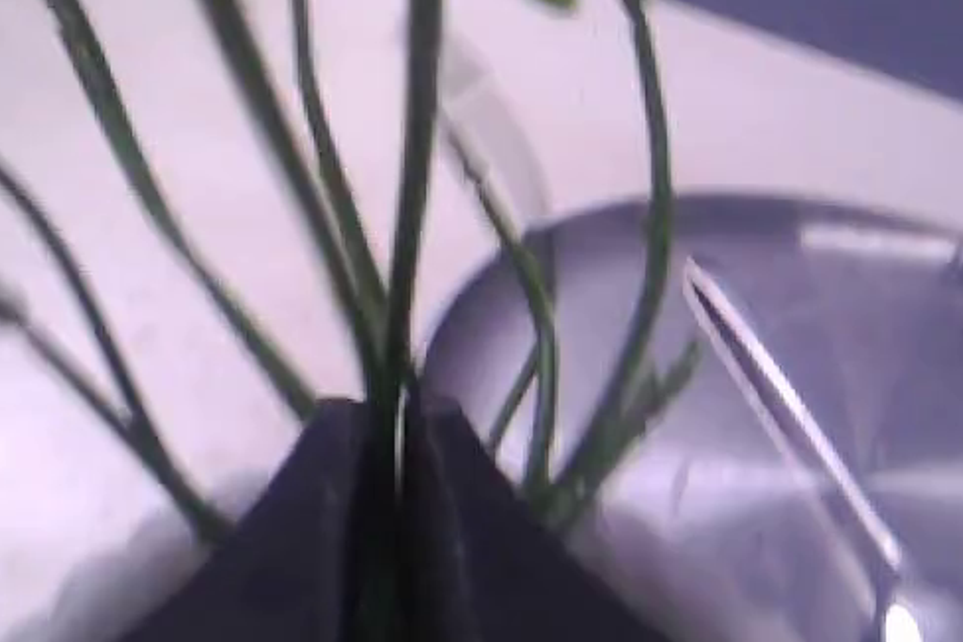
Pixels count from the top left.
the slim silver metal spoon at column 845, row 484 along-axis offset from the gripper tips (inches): 5
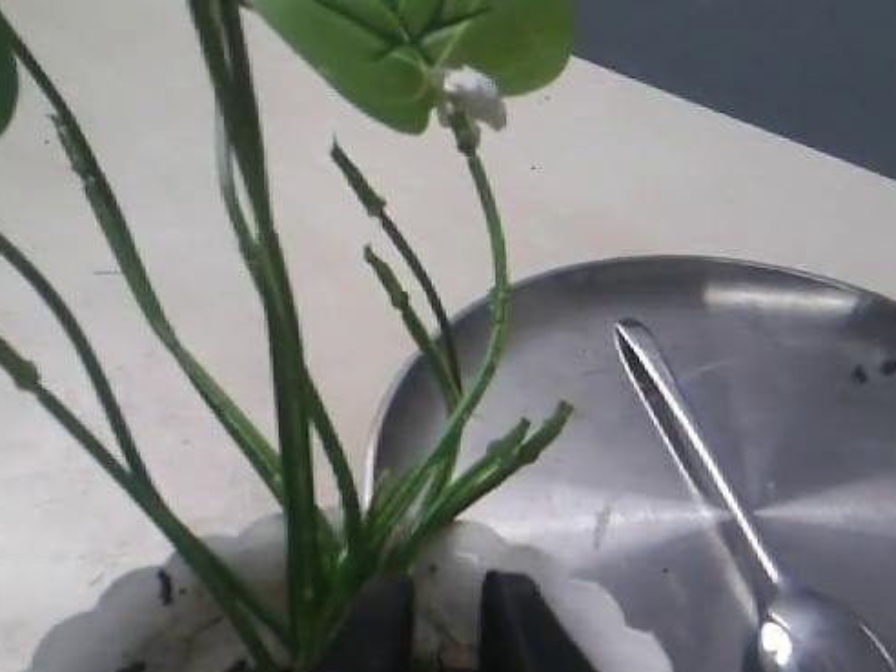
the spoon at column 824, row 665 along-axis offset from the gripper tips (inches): 4
